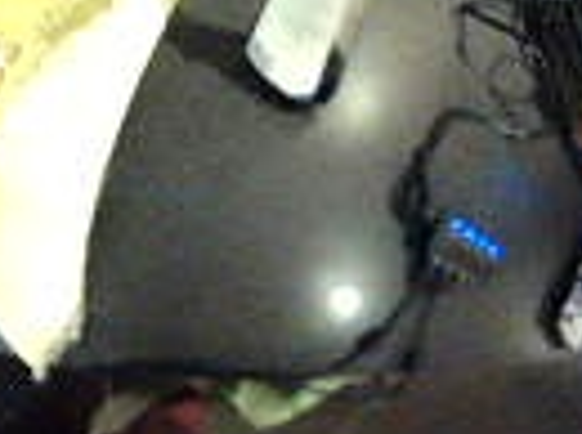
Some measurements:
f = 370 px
**Question:** I'm wondering how far the spot at (x=338, y=315) is from the spot at (x=69, y=333). Measure in m.
**Answer:** My estimate is 0.219 metres.

**Question:** How far off is the spot at (x=118, y=69) from whoever took this picture (m)?
**Answer:** I'd say 0.256 metres.

**Question:** Is the spot at (x=561, y=55) at a shallower depth than the spot at (x=338, y=315)?
**Answer:** no

**Question:** For this image, determine the depth of the spot at (x=136, y=176). Measure in m.
**Answer:** Estimated at 0.278 metres.

**Question:** From where this photo was taken, how far away is the spot at (x=69, y=333) (m)?
**Answer:** It's 0.239 metres away.

